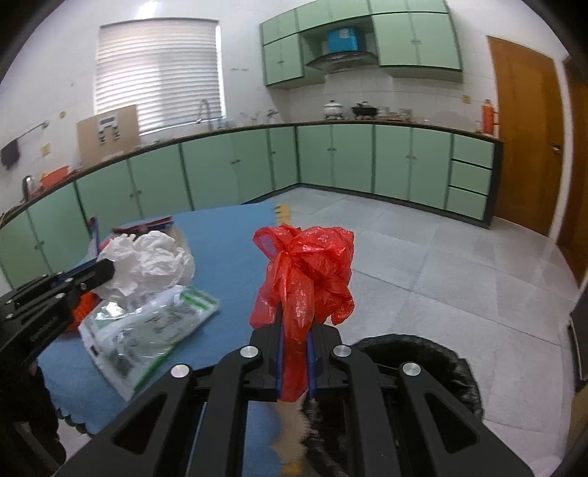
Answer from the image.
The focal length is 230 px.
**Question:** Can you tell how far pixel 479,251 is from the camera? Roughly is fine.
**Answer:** 45 inches, roughly.

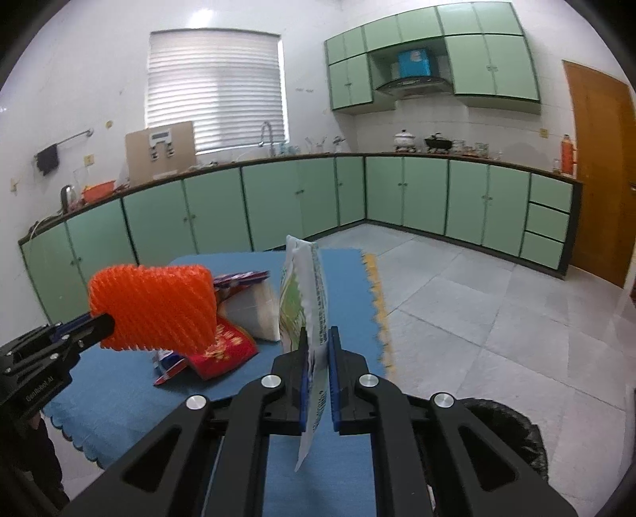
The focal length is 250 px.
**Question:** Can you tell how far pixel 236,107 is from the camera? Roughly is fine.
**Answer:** 73 inches, roughly.

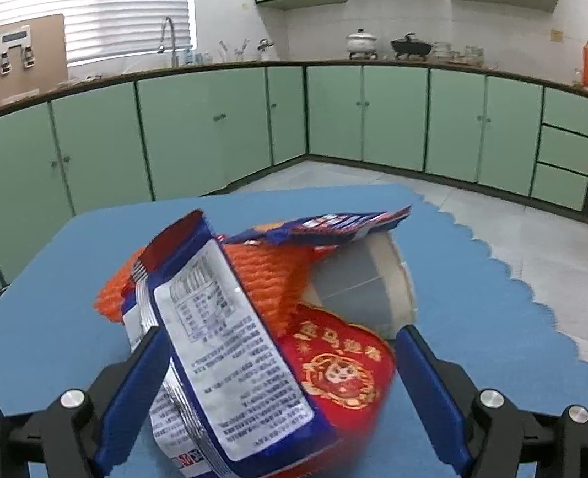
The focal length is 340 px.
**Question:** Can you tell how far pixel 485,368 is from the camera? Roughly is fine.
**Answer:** 8 inches, roughly.

